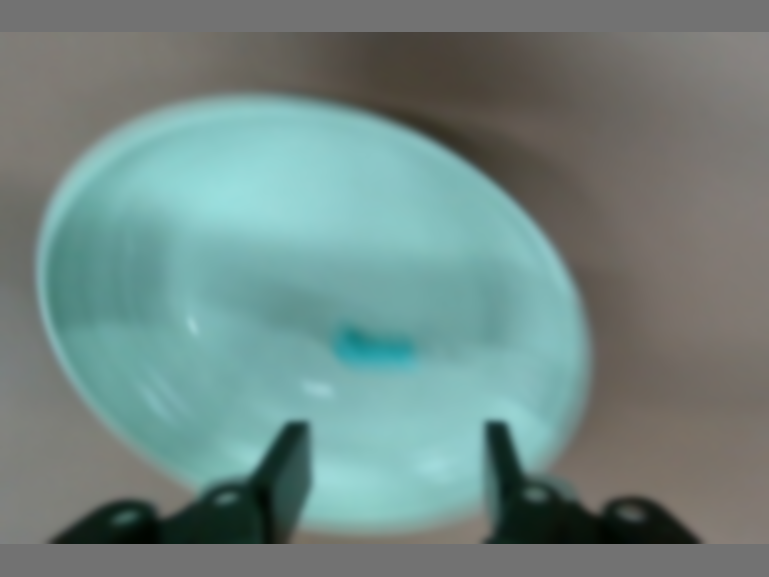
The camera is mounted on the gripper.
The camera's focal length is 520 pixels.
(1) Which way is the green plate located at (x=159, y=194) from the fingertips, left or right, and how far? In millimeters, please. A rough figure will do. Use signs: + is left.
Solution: +82
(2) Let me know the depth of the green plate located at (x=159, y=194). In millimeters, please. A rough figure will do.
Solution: 176
